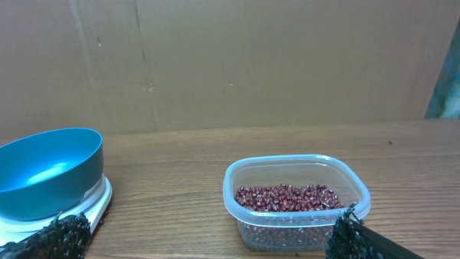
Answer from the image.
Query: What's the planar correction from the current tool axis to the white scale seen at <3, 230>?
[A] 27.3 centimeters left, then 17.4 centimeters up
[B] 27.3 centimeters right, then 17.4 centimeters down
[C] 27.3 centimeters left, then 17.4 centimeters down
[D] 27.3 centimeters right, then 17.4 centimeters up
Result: [C] 27.3 centimeters left, then 17.4 centimeters down
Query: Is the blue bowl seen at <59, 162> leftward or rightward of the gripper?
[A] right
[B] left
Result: [B] left
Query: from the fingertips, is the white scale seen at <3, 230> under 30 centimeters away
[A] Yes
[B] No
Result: [B] No
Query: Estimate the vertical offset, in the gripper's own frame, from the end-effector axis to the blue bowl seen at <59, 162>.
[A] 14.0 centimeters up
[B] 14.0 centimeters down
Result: [B] 14.0 centimeters down
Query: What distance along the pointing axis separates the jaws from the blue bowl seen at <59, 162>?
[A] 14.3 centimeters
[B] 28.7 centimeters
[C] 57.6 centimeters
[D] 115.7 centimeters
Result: [B] 28.7 centimeters
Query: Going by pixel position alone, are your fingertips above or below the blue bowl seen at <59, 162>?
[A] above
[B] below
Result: [B] below
